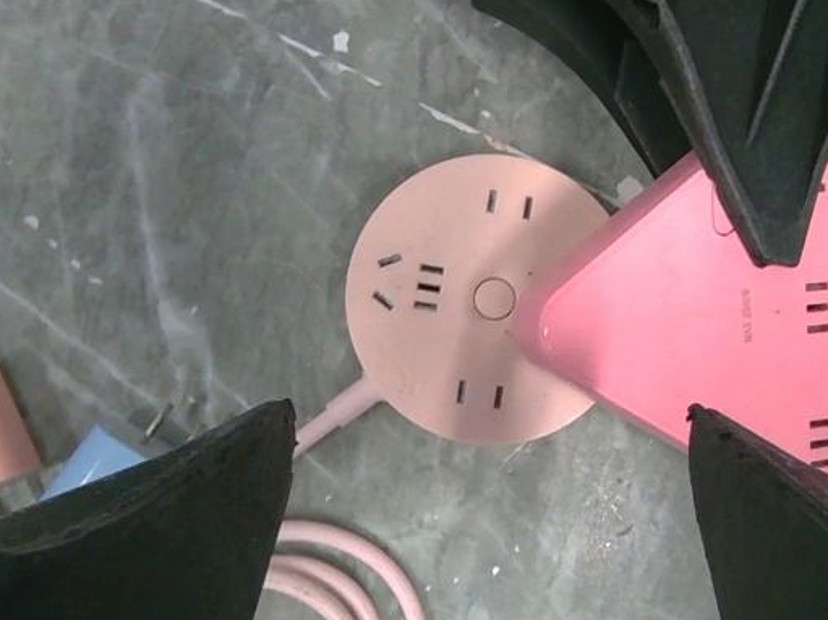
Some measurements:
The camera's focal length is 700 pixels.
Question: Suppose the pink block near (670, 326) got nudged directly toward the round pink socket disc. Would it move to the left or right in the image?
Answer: Left.

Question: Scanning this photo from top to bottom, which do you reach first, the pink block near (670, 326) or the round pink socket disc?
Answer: The round pink socket disc.

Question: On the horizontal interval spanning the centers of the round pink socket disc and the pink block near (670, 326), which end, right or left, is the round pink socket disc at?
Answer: Left.

